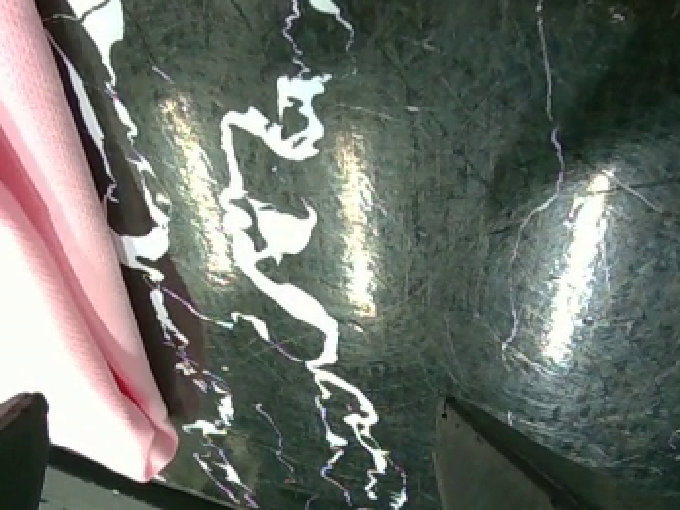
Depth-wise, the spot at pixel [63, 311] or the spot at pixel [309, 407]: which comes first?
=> The spot at pixel [63, 311]
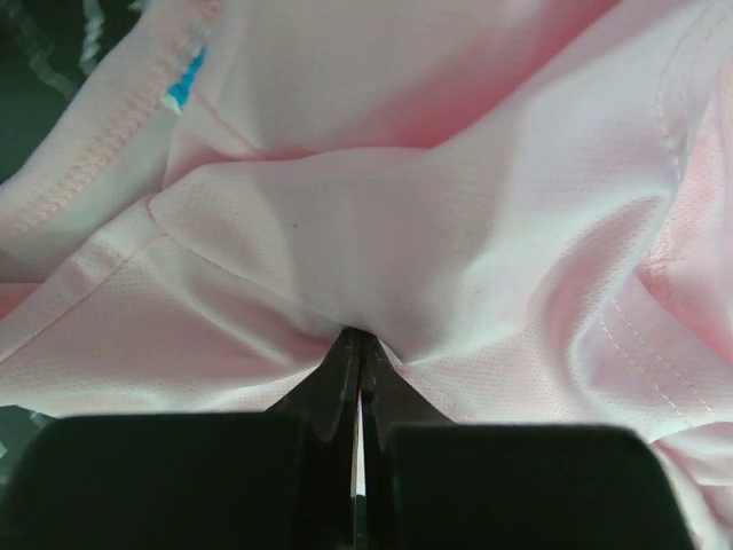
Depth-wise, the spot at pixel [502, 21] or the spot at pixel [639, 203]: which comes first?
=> The spot at pixel [502, 21]
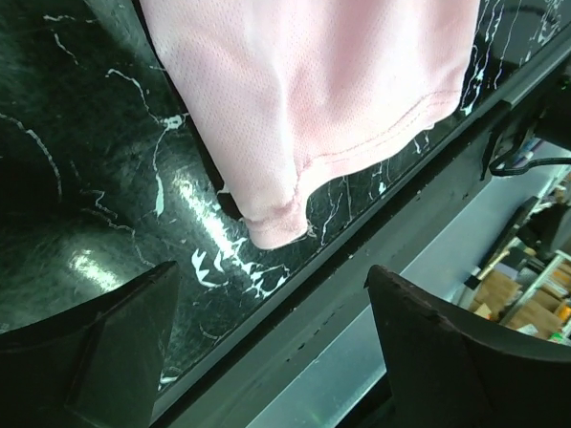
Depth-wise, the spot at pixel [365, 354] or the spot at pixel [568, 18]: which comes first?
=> The spot at pixel [568, 18]
